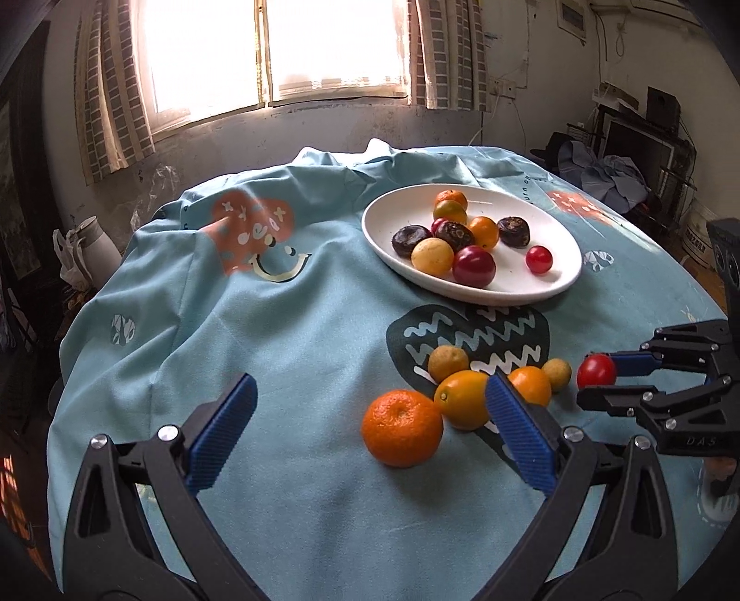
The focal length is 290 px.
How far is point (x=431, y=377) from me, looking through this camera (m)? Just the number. 0.188
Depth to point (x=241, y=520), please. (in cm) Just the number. 11.4
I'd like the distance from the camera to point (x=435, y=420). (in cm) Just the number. 13.8
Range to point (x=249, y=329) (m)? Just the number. 0.217
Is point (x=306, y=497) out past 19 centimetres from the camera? No.
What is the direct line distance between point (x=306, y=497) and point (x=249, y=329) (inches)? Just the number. 5.5
